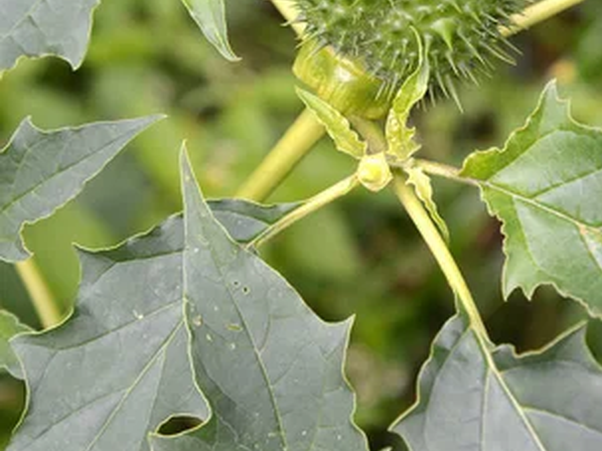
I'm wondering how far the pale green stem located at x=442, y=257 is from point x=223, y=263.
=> 0.037 meters
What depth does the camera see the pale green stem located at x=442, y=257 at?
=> 0.295 meters
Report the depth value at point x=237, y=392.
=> 0.275 meters
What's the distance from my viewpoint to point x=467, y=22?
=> 0.310 meters
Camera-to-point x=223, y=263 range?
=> 0.277 meters
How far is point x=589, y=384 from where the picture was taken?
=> 0.282 meters
